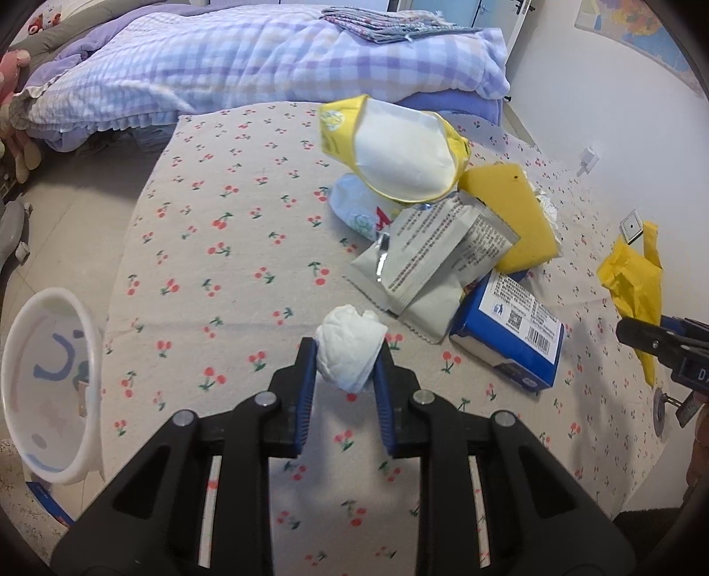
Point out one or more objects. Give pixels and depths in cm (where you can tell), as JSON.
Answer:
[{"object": "white bin", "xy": [44, 381]}, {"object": "purple checked quilt", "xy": [248, 57], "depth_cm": 31.0}, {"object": "cherry-print tablecloth", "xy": [212, 248], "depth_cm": 18.5}, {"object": "yellow sponge", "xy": [514, 217], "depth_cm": 17.3}, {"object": "crumpled white tissue", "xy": [350, 349], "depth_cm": 11.1}]

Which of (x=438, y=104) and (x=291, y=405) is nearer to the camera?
(x=291, y=405)

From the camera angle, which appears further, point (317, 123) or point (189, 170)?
point (317, 123)

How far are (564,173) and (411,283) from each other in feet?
1.628

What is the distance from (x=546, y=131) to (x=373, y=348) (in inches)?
63.97

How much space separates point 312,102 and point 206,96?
209 millimetres

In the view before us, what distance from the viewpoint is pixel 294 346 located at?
0.519ft

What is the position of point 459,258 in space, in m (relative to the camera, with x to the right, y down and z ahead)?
(0.073, -0.013, 0.161)

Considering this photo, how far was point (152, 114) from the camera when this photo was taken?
39.2cm

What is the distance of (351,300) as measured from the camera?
17.9 centimetres

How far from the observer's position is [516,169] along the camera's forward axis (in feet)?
0.592

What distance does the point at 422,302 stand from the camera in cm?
16.5

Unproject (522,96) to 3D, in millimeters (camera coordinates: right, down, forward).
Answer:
(1213, -1240, 1245)

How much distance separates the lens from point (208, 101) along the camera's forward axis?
358 millimetres

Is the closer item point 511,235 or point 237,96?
point 511,235

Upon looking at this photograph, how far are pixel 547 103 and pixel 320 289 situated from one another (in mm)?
1714

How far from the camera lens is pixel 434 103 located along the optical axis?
1.074 ft

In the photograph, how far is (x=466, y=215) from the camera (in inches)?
6.09
